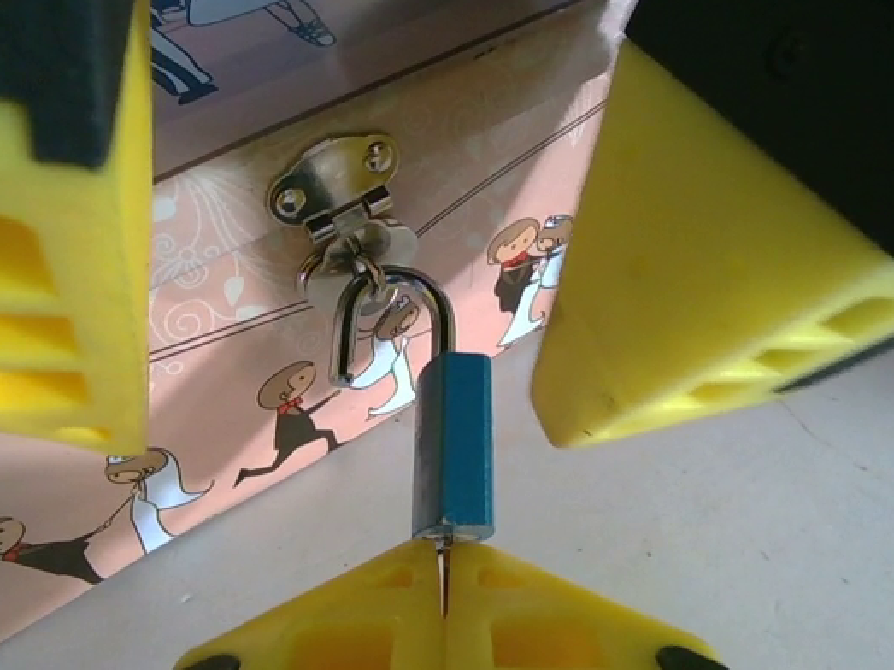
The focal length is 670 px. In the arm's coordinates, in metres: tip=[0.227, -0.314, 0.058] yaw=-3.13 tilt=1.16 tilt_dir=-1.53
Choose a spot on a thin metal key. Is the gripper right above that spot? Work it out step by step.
Thin metal key: at (443, 585)
Where the gripper would land: (447, 580)
Offset right in the picture ≈ 0.001 m
Offset up in the picture ≈ -0.007 m
Picture right, in the arm's axes = (cos(yaw), sin(yaw)) = (cos(-3.13), sin(-3.13)) = (-1.000, -0.012)
Picture up, in the arm's axes = (-sin(yaw), cos(yaw)) = (0.012, -1.000)
Move = offset right * picture right + offset up * picture up = 0.001 * (-1.000, -0.012) + (-0.007) * (0.012, -1.000) = (-0.001, 0.007) m
Target = tip + move = (0.227, -0.314) + (-0.001, 0.007) = (0.226, -0.307) m
Length of the move = sqrt((-0.001)^2 + 0.007^2) = 0.007 m
Lined up (within 0.02 m)? 0.007 < 0.02, so yes
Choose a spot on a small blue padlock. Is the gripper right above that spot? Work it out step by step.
Small blue padlock: at (457, 443)
Where the gripper would land: (447, 580)
Offset right in the picture ≈ 0.003 m
Offset up in the picture ≈ 0.011 m
Picture right, in the arm's axes = (cos(yaw), sin(yaw)) = (cos(-3.13), sin(-3.13)) = (-1.000, -0.012)
Picture up, in the arm's axes = (-sin(yaw), cos(yaw)) = (0.012, -1.000)
Move = offset right * picture right + offset up * picture up = 0.003 * (-1.000, -0.012) + 0.011 * (0.012, -1.000) = (-0.003, -0.011) m
Target = tip + move = (0.227, -0.314) + (-0.003, -0.011) = (0.224, -0.325) m
Length of the move = sqrt((-0.003)^2 + (-0.011)^2) = 0.011 m
Lined up (within 0.02 m)? 0.011 < 0.02, so yes
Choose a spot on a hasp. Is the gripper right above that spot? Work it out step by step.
Hasp: at (341, 204)
Where the gripper would land: (447, 580)
Offset right in the picture ≈ -0.014 m
Offset up in the picture ≈ 0.050 m
Picture right, in the arm's axes = (cos(yaw), sin(yaw)) = (cos(-3.13), sin(-3.13)) = (-1.000, -0.012)
Picture up, in the arm's axes = (-sin(yaw), cos(yaw)) = (0.012, -1.000)
Move = offset right * picture right + offset up * picture up = -0.014 * (-1.000, -0.012) + 0.050 * (0.012, -1.000) = (0.015, -0.050) m
Target = tip + move = (0.227, -0.314) + (0.015, -0.050) = (0.242, -0.364) m
Length of the move = sqrt(0.015^2 + (-0.050)^2) = 0.052 m
Lined up (within 0.02 m)? 0.052 >= 0.02, so no
